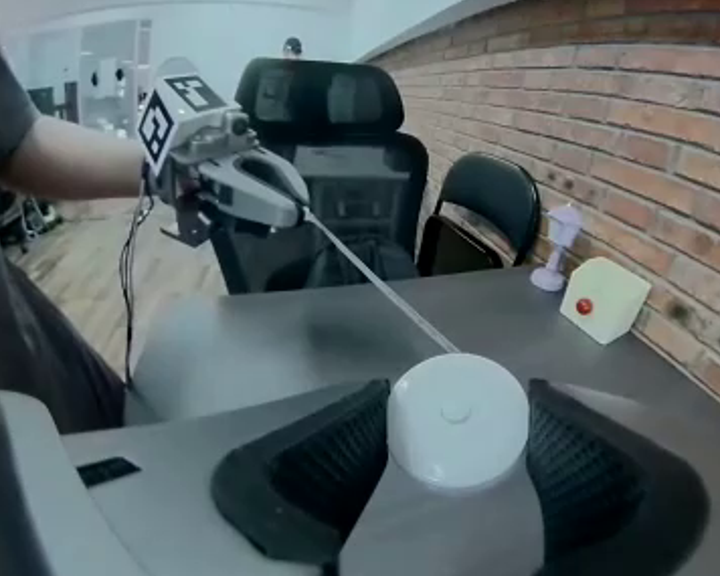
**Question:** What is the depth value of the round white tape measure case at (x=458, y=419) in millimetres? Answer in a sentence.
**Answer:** The camera is separated from the round white tape measure case at (x=458, y=419) by 99 millimetres.

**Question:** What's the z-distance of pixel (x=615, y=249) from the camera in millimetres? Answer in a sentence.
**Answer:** Along the camera's viewing axis, pixel (x=615, y=249) is 452 millimetres out.

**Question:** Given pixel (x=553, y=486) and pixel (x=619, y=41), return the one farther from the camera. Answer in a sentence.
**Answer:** Of pixel (x=553, y=486) and pixel (x=619, y=41), the camera is farther from pixel (x=619, y=41).

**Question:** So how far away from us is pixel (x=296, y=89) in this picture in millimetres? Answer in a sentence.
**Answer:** In camera coordinates, pixel (x=296, y=89) has a depth of 578 millimetres.

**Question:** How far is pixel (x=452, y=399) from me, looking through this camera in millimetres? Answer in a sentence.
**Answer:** Along the camera's viewing axis, pixel (x=452, y=399) is 103 millimetres out.

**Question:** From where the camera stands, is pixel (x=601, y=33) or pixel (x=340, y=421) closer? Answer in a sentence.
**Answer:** Between pixel (x=601, y=33) and pixel (x=340, y=421), the lens is nearest to pixel (x=340, y=421).

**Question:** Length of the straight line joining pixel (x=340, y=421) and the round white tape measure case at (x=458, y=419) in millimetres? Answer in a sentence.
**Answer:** The distance separating pixel (x=340, y=421) and the round white tape measure case at (x=458, y=419) is roughly 41 millimetres.

